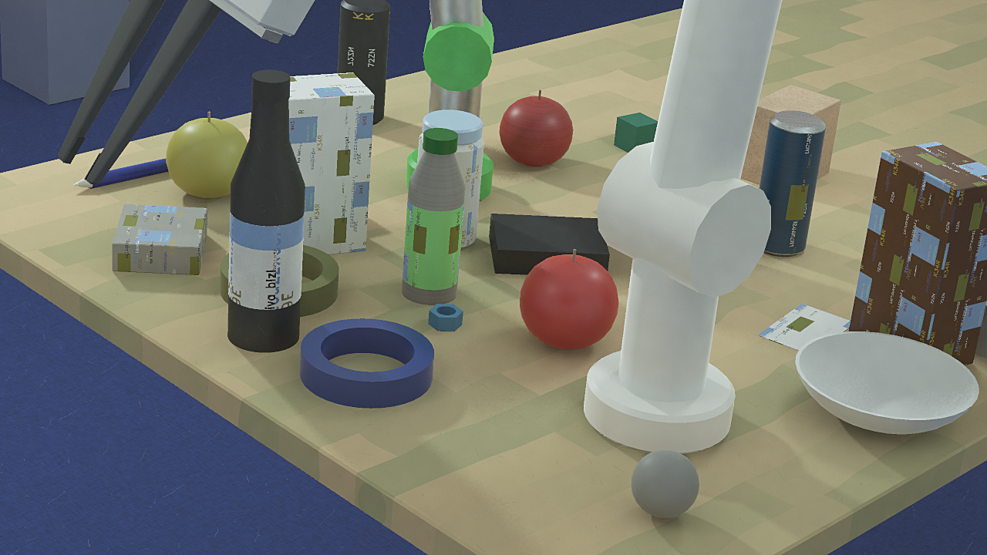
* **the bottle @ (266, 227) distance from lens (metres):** 1.47
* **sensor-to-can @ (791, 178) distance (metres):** 1.74
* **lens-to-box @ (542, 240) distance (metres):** 1.71
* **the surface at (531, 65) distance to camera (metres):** 2.23
